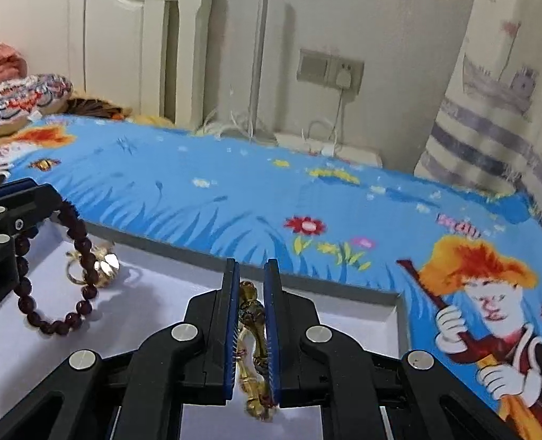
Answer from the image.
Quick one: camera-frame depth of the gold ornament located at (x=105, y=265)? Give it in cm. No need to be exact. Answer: 21 cm
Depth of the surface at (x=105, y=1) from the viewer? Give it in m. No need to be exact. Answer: 0.74 m
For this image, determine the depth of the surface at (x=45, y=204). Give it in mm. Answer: 140 mm
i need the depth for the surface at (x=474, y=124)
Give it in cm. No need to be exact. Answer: 50 cm
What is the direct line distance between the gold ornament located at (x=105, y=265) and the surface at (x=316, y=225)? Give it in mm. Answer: 196 mm
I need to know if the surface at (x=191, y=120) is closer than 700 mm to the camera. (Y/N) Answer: N
